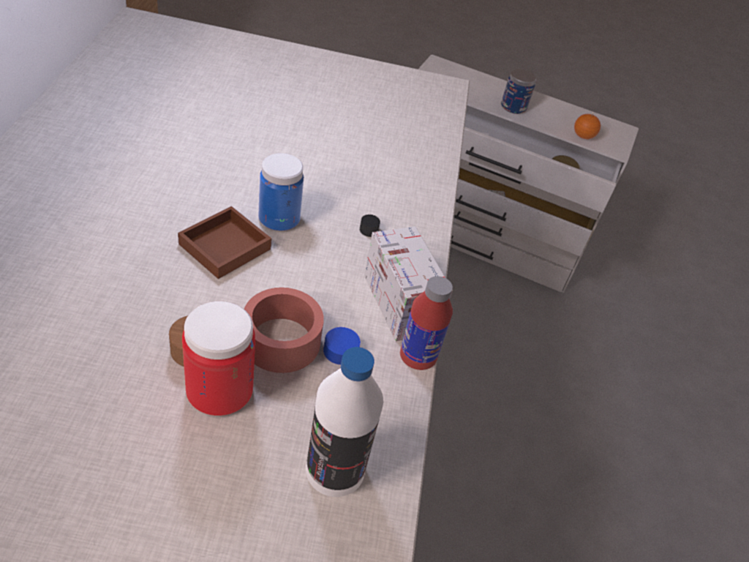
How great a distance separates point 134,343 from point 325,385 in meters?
0.312

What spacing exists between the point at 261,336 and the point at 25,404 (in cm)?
27.0

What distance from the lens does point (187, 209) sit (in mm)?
1060

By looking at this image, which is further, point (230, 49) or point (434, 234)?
point (230, 49)

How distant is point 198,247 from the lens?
3.208ft

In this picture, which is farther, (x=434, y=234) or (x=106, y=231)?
(x=434, y=234)

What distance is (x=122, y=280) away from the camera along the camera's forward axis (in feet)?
3.104

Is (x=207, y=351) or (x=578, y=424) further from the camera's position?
(x=578, y=424)

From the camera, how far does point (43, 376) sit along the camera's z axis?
828 mm

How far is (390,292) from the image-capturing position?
930mm

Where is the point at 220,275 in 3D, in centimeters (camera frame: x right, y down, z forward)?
(-20.8, -0.7, 97.1)

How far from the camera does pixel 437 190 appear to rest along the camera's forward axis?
118.0 centimetres

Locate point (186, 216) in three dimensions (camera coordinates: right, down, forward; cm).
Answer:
(-27.5, -9.3, 104.8)

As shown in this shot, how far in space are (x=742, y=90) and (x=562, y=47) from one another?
36.35 inches

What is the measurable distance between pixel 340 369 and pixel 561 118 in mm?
1662

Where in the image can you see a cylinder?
(339,343)

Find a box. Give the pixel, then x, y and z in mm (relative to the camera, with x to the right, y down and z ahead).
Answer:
(399,274), at (31, -9, 910)

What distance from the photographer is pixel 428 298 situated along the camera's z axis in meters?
0.843

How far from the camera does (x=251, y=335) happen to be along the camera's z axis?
76.7 cm
